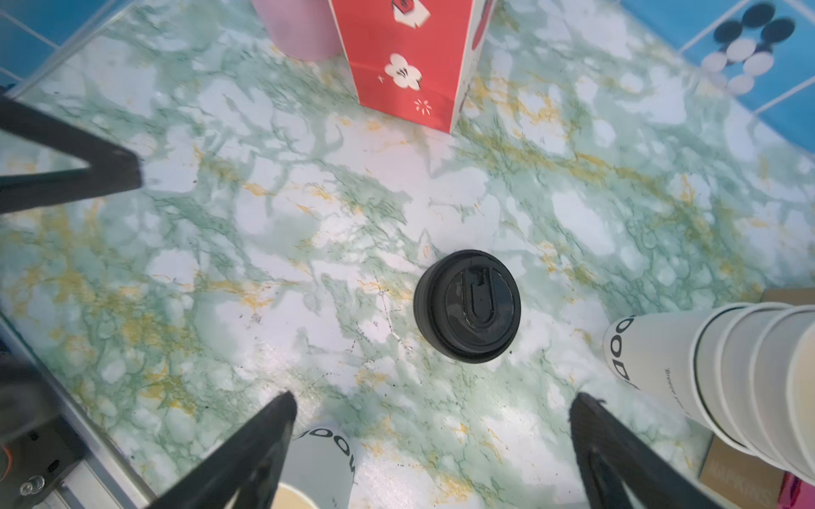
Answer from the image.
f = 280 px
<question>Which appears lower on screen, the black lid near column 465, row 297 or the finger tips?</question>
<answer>the finger tips</answer>
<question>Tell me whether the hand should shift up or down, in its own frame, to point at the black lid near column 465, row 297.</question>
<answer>down</answer>
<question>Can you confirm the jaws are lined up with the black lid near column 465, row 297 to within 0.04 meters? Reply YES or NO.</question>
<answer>NO</answer>
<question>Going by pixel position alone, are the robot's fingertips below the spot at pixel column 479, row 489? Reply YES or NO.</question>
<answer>NO</answer>
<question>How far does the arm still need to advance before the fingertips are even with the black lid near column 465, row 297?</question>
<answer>12.7 centimeters</answer>
